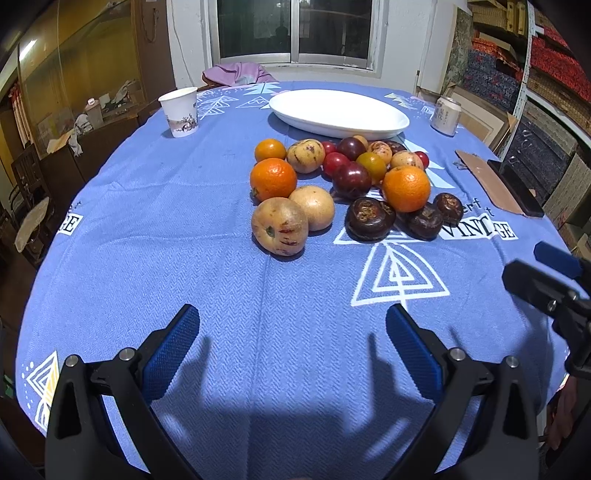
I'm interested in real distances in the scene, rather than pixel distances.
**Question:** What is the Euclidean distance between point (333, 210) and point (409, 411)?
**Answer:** ~6.7 inches

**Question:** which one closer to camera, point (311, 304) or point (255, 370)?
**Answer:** point (255, 370)

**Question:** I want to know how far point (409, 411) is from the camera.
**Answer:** ~4.0 inches

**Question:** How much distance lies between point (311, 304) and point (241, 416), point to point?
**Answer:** ~3.5 inches

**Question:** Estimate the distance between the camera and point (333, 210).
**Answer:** ~7.6 inches

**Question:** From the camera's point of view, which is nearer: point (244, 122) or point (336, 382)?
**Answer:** point (336, 382)

